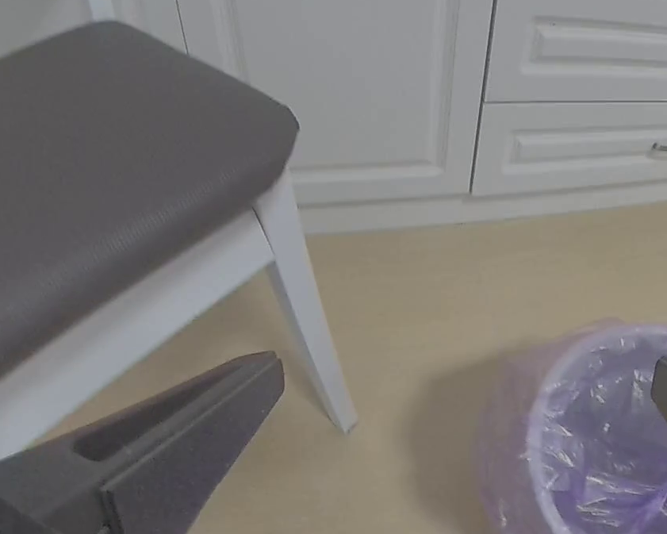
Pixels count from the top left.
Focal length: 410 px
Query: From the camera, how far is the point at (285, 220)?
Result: 10.3 inches.
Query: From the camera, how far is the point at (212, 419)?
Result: 3.4 inches.
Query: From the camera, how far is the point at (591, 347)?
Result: 11.9 inches.
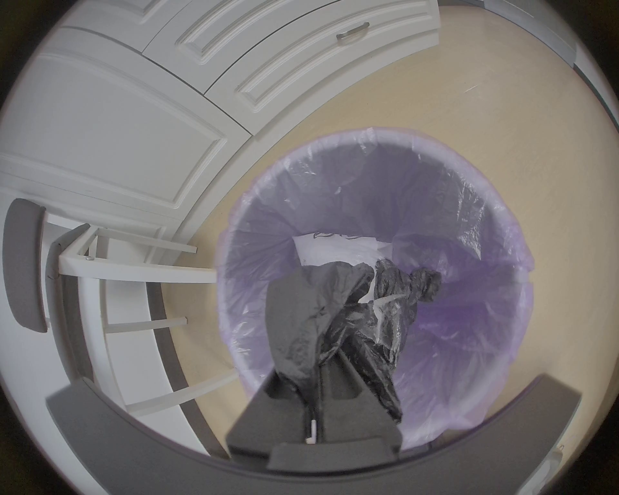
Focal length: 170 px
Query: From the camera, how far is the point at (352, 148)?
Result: 4.2 inches.
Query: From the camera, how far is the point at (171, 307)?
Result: 27.2 inches.
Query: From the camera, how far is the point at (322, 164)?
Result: 4.8 inches.
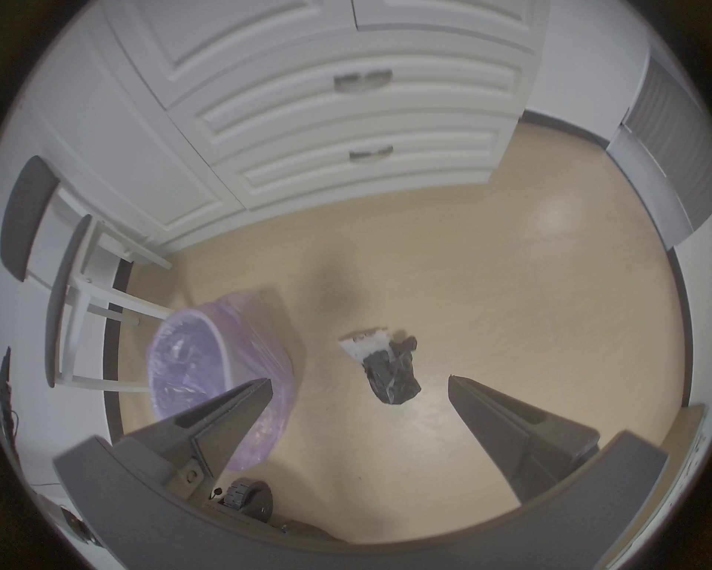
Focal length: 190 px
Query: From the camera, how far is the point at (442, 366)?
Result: 15.3 inches.
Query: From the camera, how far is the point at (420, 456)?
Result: 12.8 inches.
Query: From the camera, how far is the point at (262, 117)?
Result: 11.5 inches.
